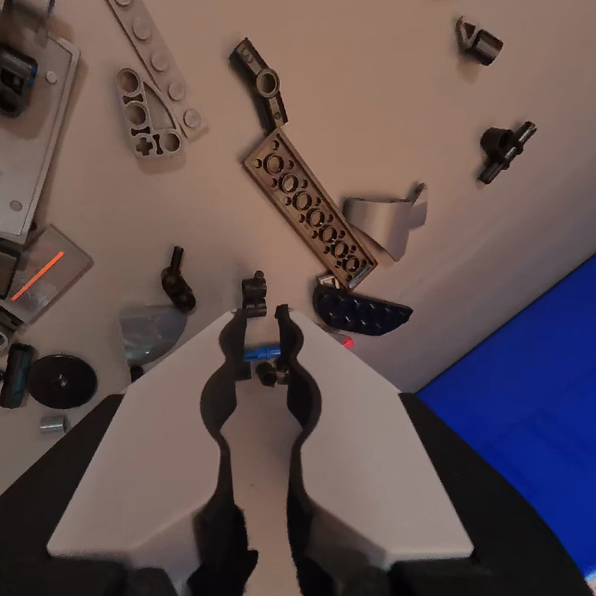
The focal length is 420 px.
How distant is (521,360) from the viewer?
19.1 centimetres

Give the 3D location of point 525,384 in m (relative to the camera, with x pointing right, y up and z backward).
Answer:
(0.093, -0.038, -0.180)

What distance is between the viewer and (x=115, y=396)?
0.287 feet

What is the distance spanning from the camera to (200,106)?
136mm

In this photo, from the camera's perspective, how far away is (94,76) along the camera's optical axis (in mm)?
124

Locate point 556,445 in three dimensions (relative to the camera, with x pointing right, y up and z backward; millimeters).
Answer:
(91, -54, -152)

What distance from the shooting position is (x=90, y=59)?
12.3 cm

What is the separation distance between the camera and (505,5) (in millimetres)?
158

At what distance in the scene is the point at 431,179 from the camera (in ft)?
0.57

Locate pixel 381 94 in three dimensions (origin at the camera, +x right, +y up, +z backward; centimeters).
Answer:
(2.7, 6.5, -15.5)

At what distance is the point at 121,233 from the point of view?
0.461ft

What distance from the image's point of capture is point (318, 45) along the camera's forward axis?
0.14m
